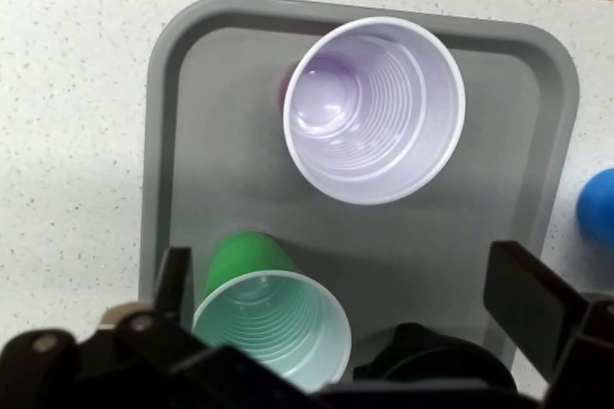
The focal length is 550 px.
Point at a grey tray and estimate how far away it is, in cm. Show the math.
Location: (397, 254)
Edges: (144, 169), (550, 211)
Size in pixels = √((550 − 144)² + (211 − 169)²) = 408 px
Actual size ≈ 30.3 cm
Distance = focal length × actual size / size in pixels = 550 × 30.3 / 408 = 40.8 cm
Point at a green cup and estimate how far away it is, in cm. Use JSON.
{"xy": [271, 312], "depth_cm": 40.0}
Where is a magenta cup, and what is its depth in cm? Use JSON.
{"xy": [373, 101], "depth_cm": 36.3}
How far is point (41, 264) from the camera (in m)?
0.40
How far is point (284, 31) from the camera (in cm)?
36.9
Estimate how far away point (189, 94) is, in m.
0.38
